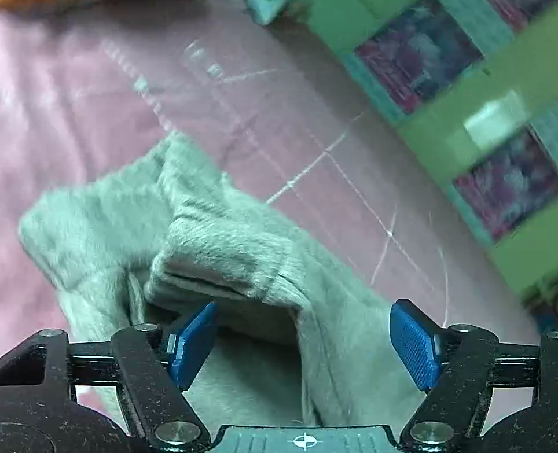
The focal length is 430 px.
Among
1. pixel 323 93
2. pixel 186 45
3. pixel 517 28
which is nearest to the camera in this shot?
pixel 186 45

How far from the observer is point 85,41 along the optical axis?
32.4 cm

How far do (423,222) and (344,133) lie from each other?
237mm

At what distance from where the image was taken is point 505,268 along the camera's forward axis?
7.085ft

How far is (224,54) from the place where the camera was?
556mm

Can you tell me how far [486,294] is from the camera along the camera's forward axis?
883 mm

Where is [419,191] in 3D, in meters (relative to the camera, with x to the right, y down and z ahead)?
(0.338, -0.082, 1.015)

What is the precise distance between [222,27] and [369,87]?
1550mm

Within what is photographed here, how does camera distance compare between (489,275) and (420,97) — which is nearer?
(489,275)

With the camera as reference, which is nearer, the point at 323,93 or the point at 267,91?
the point at 267,91

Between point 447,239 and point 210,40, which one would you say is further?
point 447,239

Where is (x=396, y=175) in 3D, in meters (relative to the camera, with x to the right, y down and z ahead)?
(0.251, -0.109, 0.910)

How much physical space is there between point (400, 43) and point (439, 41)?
7.45 inches

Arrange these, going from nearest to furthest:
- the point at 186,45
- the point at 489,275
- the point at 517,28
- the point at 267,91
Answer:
the point at 186,45, the point at 267,91, the point at 489,275, the point at 517,28

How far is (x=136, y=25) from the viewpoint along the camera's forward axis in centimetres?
40.8

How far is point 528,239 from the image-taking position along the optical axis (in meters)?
2.07

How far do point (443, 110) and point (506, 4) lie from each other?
64.1 centimetres

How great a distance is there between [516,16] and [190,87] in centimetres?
199.1

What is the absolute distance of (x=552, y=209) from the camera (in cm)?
198.9

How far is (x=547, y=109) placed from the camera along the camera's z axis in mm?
1830

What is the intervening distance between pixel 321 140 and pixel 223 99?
21.2cm

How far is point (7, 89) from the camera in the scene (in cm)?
22.9

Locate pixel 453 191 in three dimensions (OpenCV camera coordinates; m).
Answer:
(0.886, -0.172, 2.102)
